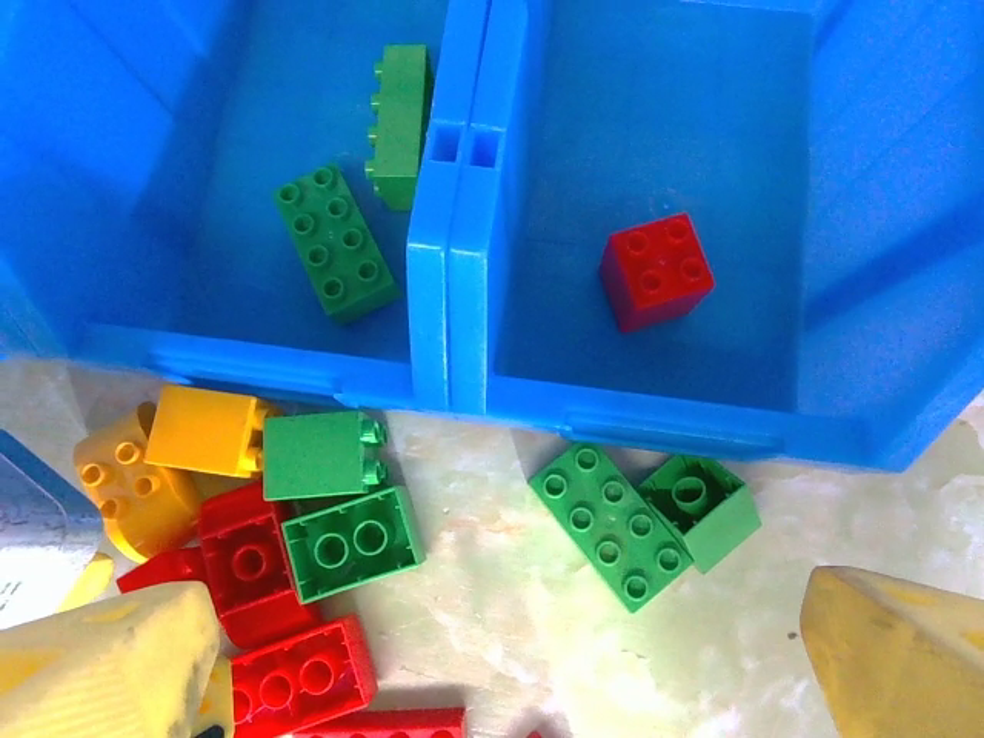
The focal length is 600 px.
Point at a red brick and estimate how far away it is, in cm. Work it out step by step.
Position in the image: (657, 272)
Opposite edges: (605, 288), (704, 255)
Apparent size = sqrt((704 - 605)**2 + (288 - 255)**2) = 104 px
Real size ~ 4.2 cm
Distance from the camera = focal length * real size / apparent size = 600 * 4.2 / 104 = 24.2 cm
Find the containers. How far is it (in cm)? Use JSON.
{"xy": [449, 231], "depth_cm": 15.9}
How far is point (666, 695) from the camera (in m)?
0.236
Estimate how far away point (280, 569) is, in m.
0.232
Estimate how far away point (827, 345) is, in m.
0.235
